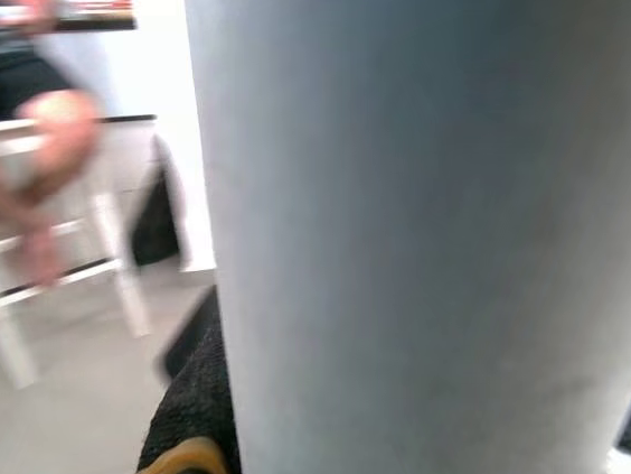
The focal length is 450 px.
**How far away does the point at column 533, row 99 sit from the point where this was shot? Report lengths in centimeters. Leave out the unit.**
3.9

**How far away from the viewer does the point at column 473, row 192 sit? Report lengths in centimeters. Leave out the unit.**
4.2

**Tell me how far into the scene the point at column 245, row 323 sits, measured from the camera. Report lengths in centimeters. Leave out the unit.**
5.8

**The point at column 417, row 256 is how far from the point at column 393, row 36? Report lengths in centimeters. Leave out the unit.**
2.0

**Checking: how far is the point at column 216, row 366 from my camera right now? Report lengths in centimeters. Leave out the unit.**
6.9

